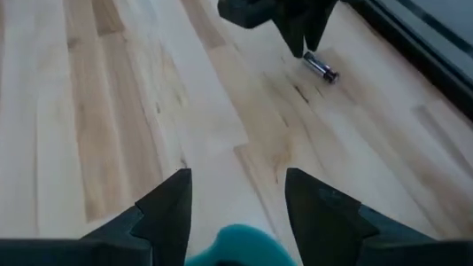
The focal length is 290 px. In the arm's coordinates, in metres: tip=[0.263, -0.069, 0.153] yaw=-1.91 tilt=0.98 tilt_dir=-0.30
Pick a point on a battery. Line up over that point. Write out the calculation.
Battery: at (321, 67)
Where the gripper would land: (234, 248)
Error right in the picture ≈ 0.113 m
Error up in the picture ≈ 0.212 m
Picture right, in the arm's axes = (cos(yaw), sin(yaw)) = (cos(-1.91), sin(-1.91)) = (-0.333, -0.943)
Picture up, in the arm's axes = (-sin(yaw), cos(yaw)) = (0.943, -0.333)
Move = error right × picture right + error up × picture up = 0.113 × (-0.333, -0.943) + 0.212 × (0.943, -0.333) = (0.162, -0.177) m
New position = tip + move = (0.263, -0.069) + (0.162, -0.177) = (0.425, -0.246) m
Length of the move = √(0.162² + (-0.177)²) = 0.240 m
Lined up already (within 0.02 m)? 0.240 ≥ 0.02, so no
